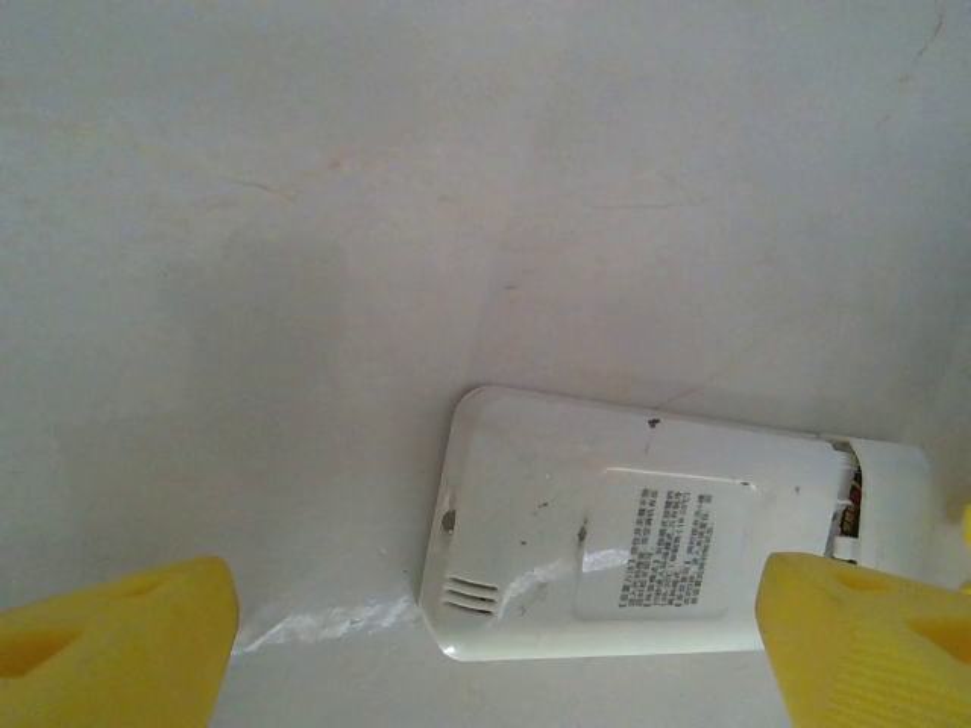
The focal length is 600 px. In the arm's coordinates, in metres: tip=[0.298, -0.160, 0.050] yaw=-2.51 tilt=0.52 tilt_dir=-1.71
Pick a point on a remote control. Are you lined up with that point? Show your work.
Remote control: at (653, 546)
Going straight down, the gripper lands at: (457, 542)
Error right in the image: about 0.040 m
Error up in the image: about -0.006 m
Image right, in the arm's axes = (cos(yaw), sin(yaw)) = (cos(-2.51), sin(-2.51)) = (-0.807, -0.590)
Image up, in the arm's axes = (-sin(yaw), cos(yaw)) = (0.590, -0.807)
Move = error right * image right + error up * image up = 0.040 * (-0.807, -0.590) + (-0.006) * (0.590, -0.807) = (-0.036, -0.019) m
Goal = tip + move = (0.298, -0.160) + (-0.036, -0.019) = (0.262, -0.179) m
Distance to move = sqrt((-0.036)^2 + (-0.019)^2) = 0.041 m
Lined up (within 0.02 m)? 0.041 >= 0.02, so no
